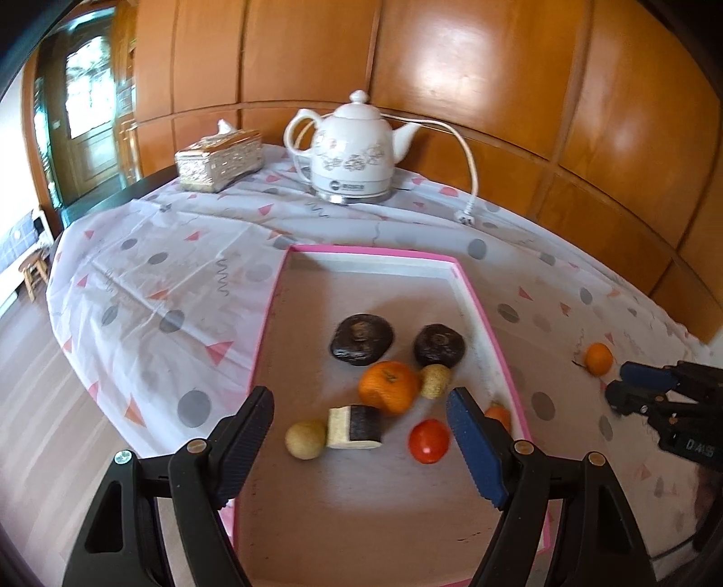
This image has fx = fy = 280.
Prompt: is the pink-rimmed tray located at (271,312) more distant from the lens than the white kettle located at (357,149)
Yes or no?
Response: No.

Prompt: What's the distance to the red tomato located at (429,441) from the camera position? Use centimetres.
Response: 15.3

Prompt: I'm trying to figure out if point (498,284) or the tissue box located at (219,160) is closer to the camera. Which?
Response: point (498,284)

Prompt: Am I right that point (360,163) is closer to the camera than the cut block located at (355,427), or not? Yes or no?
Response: No.

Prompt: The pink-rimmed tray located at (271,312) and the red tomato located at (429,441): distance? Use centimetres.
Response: 15.3

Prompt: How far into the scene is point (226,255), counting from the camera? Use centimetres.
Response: 30.8

